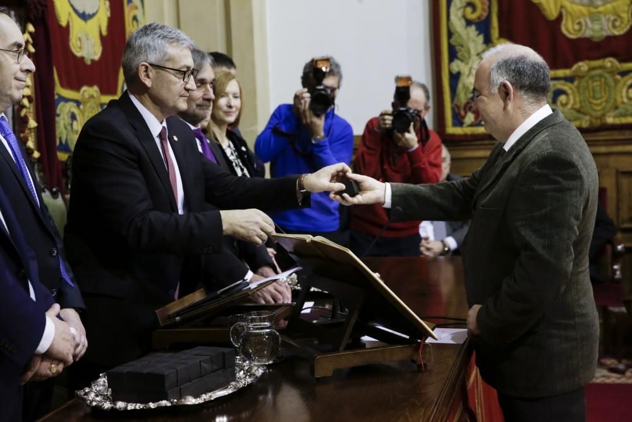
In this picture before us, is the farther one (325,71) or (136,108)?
(325,71)

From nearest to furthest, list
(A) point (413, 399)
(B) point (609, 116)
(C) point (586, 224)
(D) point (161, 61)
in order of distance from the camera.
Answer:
1. (A) point (413, 399)
2. (C) point (586, 224)
3. (D) point (161, 61)
4. (B) point (609, 116)

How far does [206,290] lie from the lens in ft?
9.07

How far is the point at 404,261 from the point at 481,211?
4.94 feet

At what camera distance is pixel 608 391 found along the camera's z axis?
4.16 m

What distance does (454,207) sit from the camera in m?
2.50

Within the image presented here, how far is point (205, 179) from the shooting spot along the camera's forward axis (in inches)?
111

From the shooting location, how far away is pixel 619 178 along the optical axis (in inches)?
203

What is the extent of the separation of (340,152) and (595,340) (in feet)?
7.68

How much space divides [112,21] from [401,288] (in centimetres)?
242

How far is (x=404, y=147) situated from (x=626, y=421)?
5.74 ft

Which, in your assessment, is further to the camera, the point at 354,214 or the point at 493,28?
the point at 493,28

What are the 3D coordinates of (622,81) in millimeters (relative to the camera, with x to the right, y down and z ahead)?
(2040, -857, 5113)

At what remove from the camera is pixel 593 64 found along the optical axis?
5.16m

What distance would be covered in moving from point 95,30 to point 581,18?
3.17 m

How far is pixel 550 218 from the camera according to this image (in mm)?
1862

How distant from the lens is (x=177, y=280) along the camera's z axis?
237 cm

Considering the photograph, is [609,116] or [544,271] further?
[609,116]

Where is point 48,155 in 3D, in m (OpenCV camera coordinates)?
(-1.14, -0.24, 3.29)

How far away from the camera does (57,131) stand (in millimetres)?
3574

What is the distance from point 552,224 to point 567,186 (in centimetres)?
10

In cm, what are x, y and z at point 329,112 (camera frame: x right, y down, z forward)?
(8, -55, 427)

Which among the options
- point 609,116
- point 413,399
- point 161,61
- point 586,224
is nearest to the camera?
point 413,399
